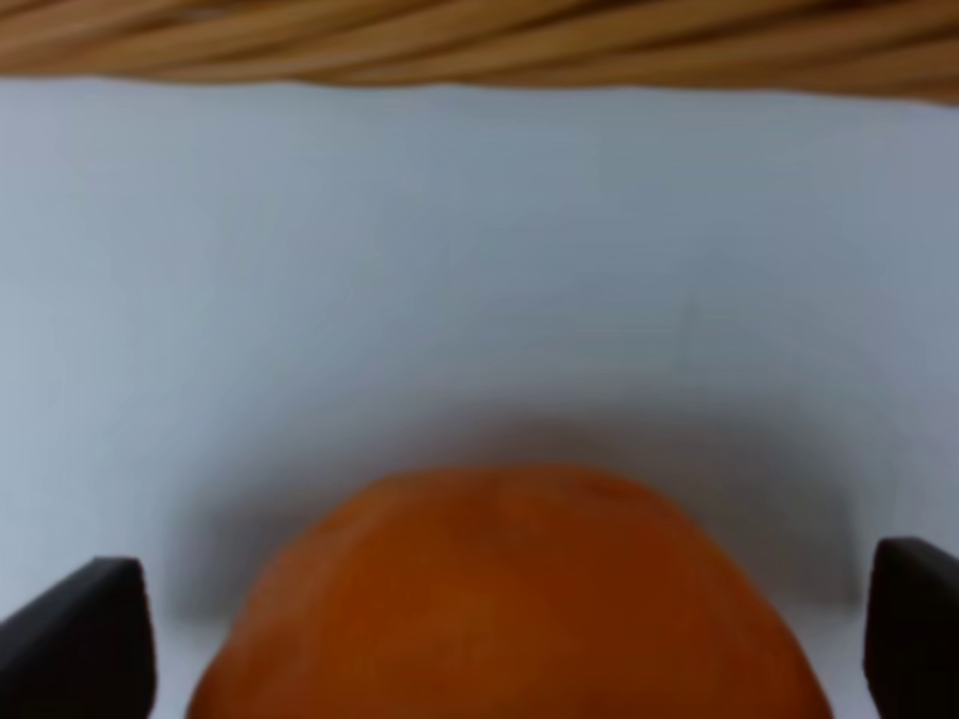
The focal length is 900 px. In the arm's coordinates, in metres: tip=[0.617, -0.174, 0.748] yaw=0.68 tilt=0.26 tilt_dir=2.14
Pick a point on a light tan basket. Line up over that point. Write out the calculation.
Light tan basket: pixel (854, 45)
Where the gripper would land: (513, 597)
Error right in the image ≈ 0.048 m
Error up in the image ≈ 0.073 m
Image right, in the arm's axes = (cos(yaw), sin(yaw)) = (cos(0.68), sin(0.68)) = (0.778, 0.629)
Image up, in the arm's axes = (-sin(yaw), cos(yaw)) = (-0.629, 0.778)
Move = error right × image right + error up × image up = 0.048 × (0.778, 0.629) + 0.073 × (-0.629, 0.778) = (-0.009, 0.087) m
New position = tip + move = (0.617, -0.174) + (-0.009, 0.087) = (0.608, -0.087) m
Length of the move = √((-0.009)² + 0.087²) = 0.087 m
Lined up already (within 0.02 m)? 0.087 ≥ 0.02, so no
